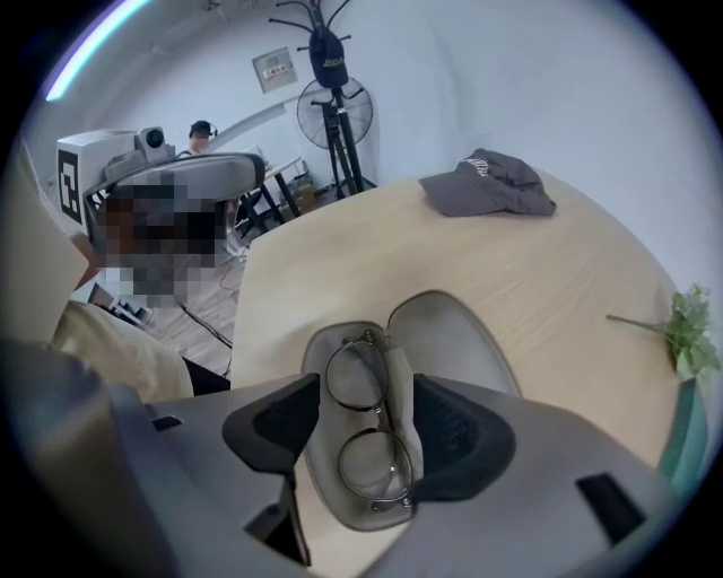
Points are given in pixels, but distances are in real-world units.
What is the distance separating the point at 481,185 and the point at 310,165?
2.922 m

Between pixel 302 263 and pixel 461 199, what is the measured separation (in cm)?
31.3

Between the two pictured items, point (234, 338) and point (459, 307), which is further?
point (234, 338)

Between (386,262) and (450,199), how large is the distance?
0.578ft

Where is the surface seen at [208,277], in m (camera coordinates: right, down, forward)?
(-2.108, -0.185, 1.862)

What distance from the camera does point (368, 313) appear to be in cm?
20.8

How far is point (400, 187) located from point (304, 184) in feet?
8.297

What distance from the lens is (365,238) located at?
29.7 cm

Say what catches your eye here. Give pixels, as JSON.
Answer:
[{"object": "standing fan", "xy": [329, 113]}, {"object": "table", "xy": [566, 282]}]

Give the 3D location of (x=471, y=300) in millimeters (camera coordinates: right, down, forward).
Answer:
(130, 12, 185)

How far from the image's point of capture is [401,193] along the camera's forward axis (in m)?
0.374

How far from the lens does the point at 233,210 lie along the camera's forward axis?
142mm

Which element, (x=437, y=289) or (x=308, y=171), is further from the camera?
(x=308, y=171)

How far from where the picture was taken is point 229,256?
2001mm

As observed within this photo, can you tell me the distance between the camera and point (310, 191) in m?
2.268

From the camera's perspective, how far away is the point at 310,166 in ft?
7.552

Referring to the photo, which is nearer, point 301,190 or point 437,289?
point 437,289

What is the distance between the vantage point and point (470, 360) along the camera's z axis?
5.77 inches
